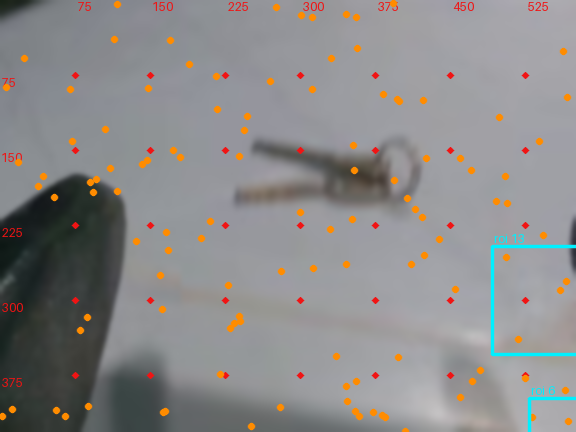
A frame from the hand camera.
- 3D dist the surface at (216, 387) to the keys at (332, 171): 4.5 inches
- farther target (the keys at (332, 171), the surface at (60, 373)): The keys at (332, 171)
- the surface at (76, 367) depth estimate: 3.3 inches
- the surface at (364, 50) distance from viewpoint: 16.1 inches
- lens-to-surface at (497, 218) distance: 9.8 inches
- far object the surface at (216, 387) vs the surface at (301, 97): The surface at (301, 97)
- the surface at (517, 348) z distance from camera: 7.6 inches
